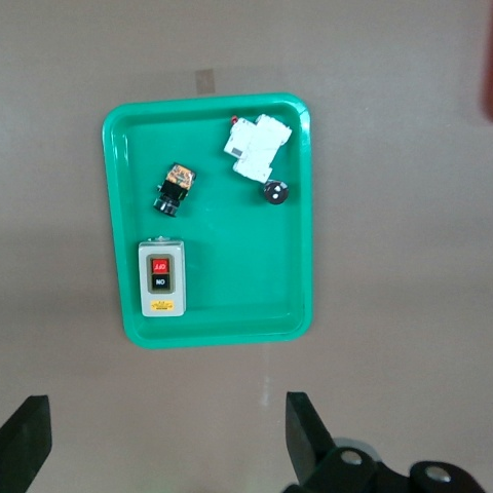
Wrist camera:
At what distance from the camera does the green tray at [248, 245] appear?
Maybe 56 centimetres.
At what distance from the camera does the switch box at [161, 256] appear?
Maybe 51 centimetres.
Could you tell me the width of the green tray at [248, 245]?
About 26 centimetres, judging by the image.
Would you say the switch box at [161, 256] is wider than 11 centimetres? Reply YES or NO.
NO.
